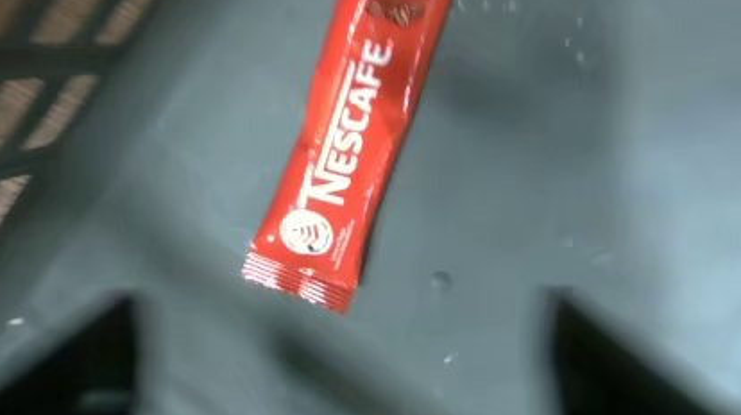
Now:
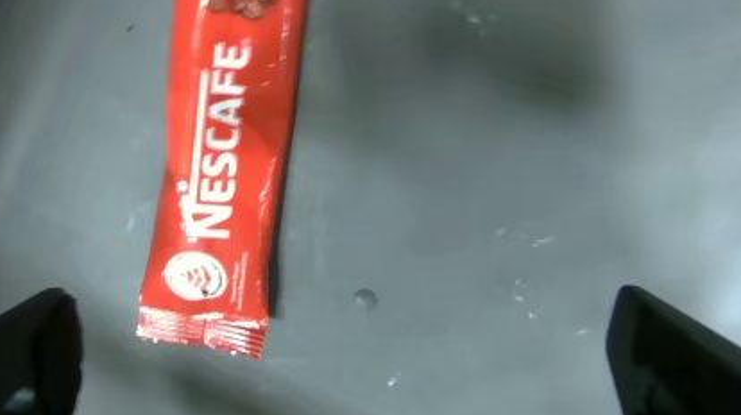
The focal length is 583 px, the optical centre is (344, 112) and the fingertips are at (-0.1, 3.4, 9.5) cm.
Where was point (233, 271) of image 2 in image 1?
[339, 234]
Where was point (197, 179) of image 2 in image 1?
[328, 150]
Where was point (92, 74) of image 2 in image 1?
[252, 48]
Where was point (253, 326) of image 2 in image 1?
[343, 286]
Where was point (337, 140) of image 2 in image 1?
[442, 137]
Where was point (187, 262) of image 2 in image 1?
[302, 219]
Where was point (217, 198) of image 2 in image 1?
[340, 169]
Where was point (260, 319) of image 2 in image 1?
[350, 281]
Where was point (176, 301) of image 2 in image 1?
[284, 252]
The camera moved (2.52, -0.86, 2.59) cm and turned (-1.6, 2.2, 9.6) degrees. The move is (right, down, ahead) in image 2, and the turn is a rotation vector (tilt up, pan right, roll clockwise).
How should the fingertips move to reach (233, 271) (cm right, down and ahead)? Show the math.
Same point in image 1: (339, 234)
Lens distortion: small
With the camera's turn undone = (339, 234) rotated by (1.6, -2.2, -9.6) degrees = (336, 218)
Parallax in x = 336 - 233 = 103 px
Pixels from centre = 336 - 344 = -8 px
Depth = (focal length * move right - pixels from centre * move ahead) / parallax = (583 * 2.52 - (-8) * 2.59) / 103 = (1469.16 - (-20.72)) / 103 = 1489.88 / 103 = 14.5 cm
Right of the camera = (x - centre x) * depth / focal length = (233 - 344) * 14.5 / 583 = -2.8 cm
Down from the camera = (y - centre y) * depth / focal length = (271 - 112) * 14.5 / 583 = 4.0 cm
From the fingertips = (right, down, depth) - fingertips = (-2.8, 4.0, 14.5) - (-0.1, 3.4, 9.5) = (-2.7, 0.6, 5.0) cm
Is that point where the fingertips would close? no
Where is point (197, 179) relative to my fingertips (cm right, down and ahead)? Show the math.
Same point in image 1: (328, 150)
Lens distortion: small
With the camera's turn undone = (328, 150) rotated by (1.6, -2.2, -9.6) degrees = (311, 138)
Parallax in x = 311 - 197 = 114 px
Pixels from centre = 311 - 344 = -33 px
Depth = (focal length * move right - pixels from centre * move ahead) / parallax = (583 * 2.52 - (-33) * 2.59) / 114 = (1469.16 - (-85.47)) / 114 = 1554.63 / 114 = 13.6 cm
Right of the camera = (x - centre x) * depth / focal length = (197 - 344) * 13.6 / 583 = -3.4 cm
Down from the camera = (y - centre y) * depth / focal length = (179 - 112) * 13.6 / 583 = 1.6 cm
From the fingertips = (right, down, depth) - fingertips = (-3.4, 1.6, 13.6) - (-0.1, 3.4, 9.5) = (-3.3, -1.8, 4.1) cm
Is that point where the fingertips would close? no
